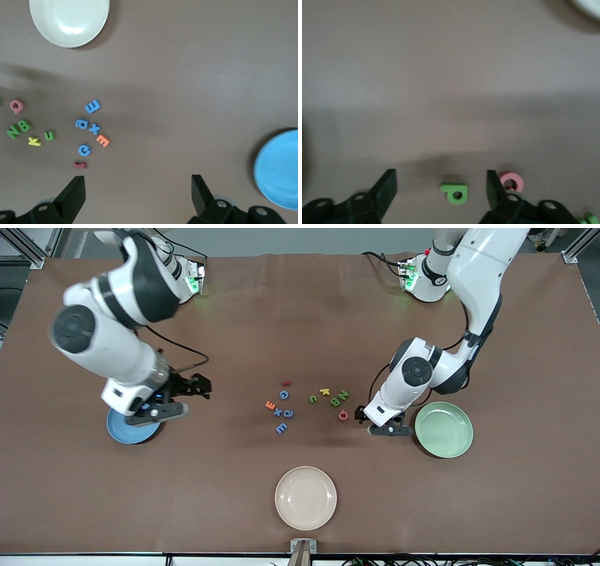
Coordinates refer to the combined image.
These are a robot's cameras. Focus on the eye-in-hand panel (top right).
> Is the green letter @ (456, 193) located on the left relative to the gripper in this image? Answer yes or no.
no
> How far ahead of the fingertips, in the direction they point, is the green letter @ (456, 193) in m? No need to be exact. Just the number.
0.05
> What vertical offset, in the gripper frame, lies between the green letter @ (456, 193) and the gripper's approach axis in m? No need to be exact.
down by 0.04
